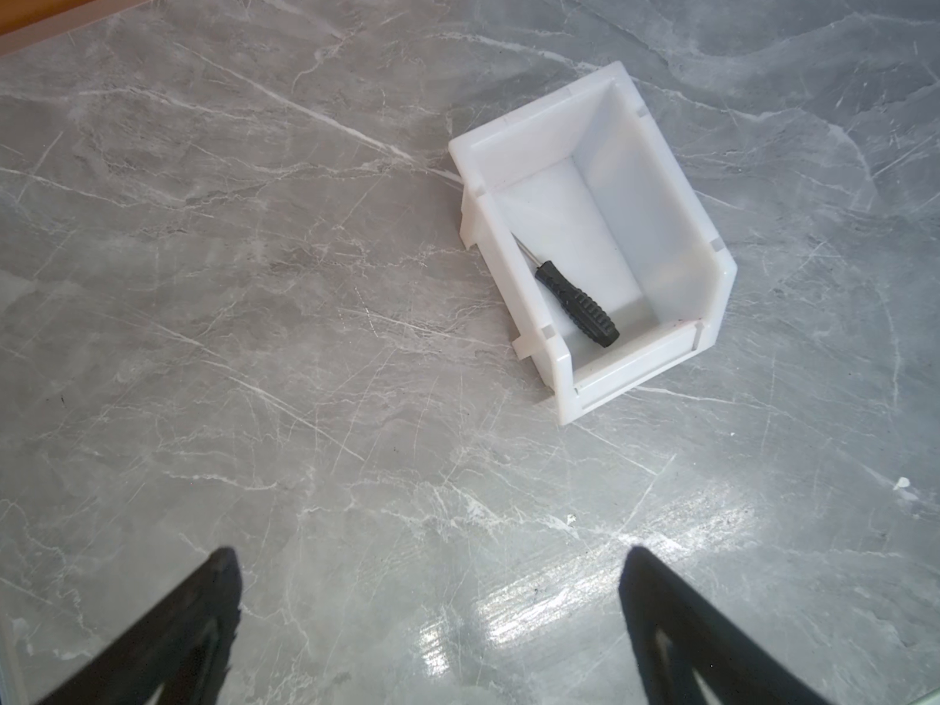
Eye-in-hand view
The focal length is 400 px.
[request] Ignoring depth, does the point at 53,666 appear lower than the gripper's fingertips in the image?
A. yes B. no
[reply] A
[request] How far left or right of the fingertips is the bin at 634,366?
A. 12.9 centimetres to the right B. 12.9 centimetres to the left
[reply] A
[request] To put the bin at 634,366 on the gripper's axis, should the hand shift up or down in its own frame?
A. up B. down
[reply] B
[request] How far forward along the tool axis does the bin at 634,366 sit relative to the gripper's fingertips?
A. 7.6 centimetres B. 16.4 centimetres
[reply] B
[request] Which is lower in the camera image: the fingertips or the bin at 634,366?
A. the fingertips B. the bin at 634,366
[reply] A
